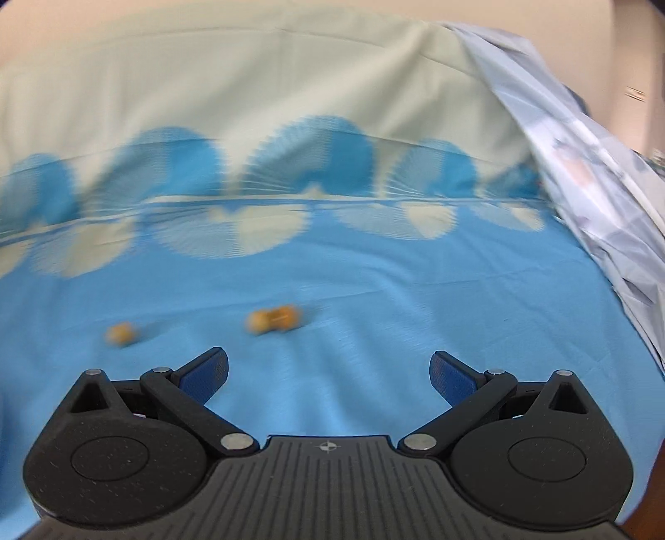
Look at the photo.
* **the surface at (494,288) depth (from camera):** 39.6 centimeters.
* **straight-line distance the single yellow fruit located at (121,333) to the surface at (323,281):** 24.5 centimeters.
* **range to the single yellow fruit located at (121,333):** 26.6 centimeters.
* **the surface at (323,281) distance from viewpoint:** 38.5 centimeters.
